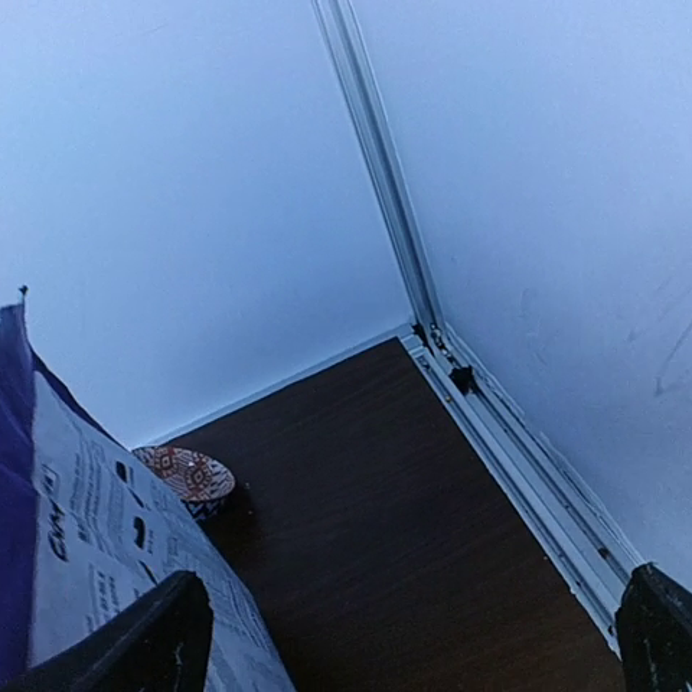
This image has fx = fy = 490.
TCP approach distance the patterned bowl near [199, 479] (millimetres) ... 311
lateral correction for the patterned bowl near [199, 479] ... left
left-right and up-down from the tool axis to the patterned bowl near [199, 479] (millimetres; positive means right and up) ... -221, -234
